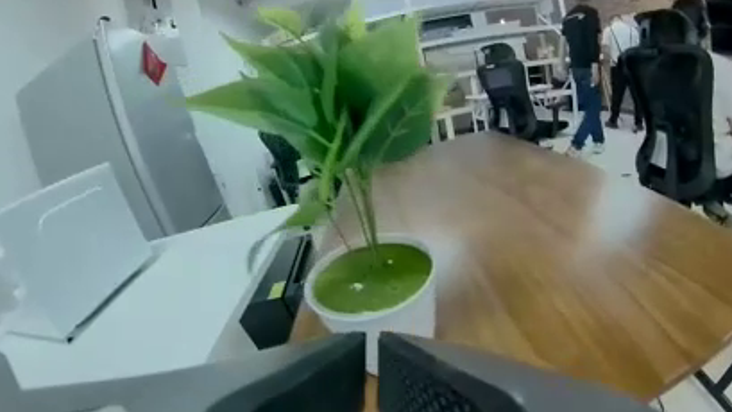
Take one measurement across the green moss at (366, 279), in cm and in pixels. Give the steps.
Actual span ~ 9.4 cm
Edge pixels: (314, 286), (430, 271)
Span in the image = sqrt((430 - 314)**2 + (286 - 271)**2) = 117 px
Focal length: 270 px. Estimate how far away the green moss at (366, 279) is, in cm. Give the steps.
Distance from the camera = focal length * actual span / span in the image = 270 * 9.4 / 117 = 21.7 cm
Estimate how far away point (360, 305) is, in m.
0.184
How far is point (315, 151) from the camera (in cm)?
17.7
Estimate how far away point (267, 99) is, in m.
0.165
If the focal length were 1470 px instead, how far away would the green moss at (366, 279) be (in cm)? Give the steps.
Distance from the camera = focal length * actual span / span in the image = 1470 * 9.4 / 117 = 118.1 cm
